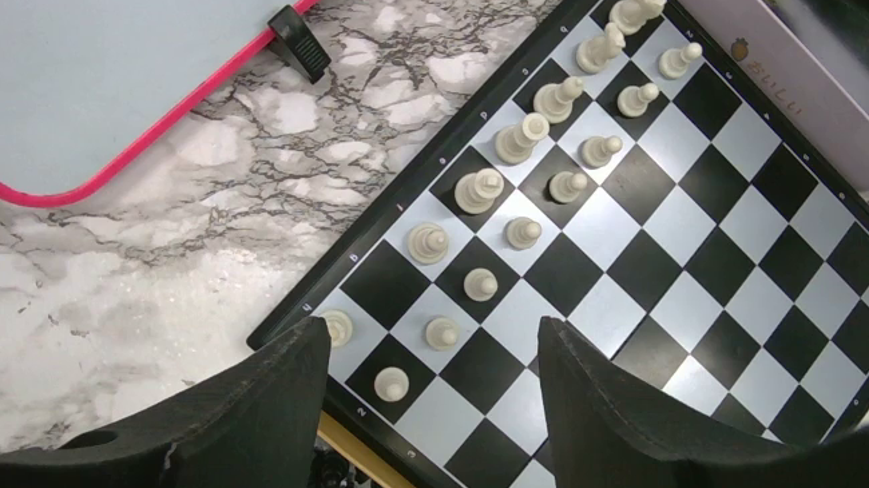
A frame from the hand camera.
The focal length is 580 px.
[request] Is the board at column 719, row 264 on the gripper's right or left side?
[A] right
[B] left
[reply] [A] right
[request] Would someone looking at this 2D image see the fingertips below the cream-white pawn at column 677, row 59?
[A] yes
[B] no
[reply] [A] yes
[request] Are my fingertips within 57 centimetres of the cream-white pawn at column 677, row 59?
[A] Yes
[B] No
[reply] [A] Yes
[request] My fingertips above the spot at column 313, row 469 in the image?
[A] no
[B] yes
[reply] [B] yes
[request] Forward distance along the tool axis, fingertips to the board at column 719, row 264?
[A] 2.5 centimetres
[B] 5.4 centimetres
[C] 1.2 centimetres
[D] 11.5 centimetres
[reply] [D] 11.5 centimetres
